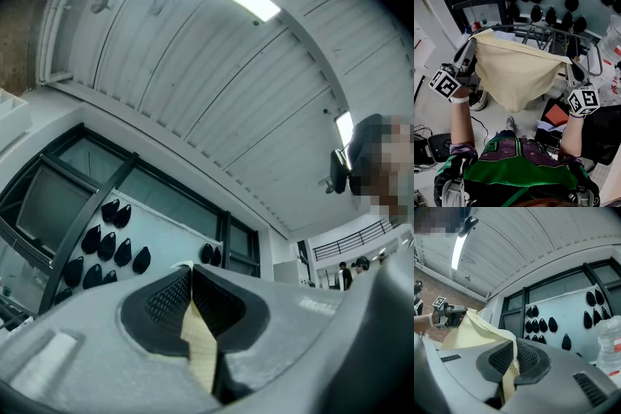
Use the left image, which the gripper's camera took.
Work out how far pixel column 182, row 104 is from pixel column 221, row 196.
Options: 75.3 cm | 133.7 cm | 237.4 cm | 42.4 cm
133.7 cm
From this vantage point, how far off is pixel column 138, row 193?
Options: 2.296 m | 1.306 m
1.306 m
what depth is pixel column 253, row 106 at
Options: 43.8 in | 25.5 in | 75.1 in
43.8 in
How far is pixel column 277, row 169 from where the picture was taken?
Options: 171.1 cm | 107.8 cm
171.1 cm
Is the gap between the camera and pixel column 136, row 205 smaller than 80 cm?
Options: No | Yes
No
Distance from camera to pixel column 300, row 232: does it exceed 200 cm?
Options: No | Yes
Yes
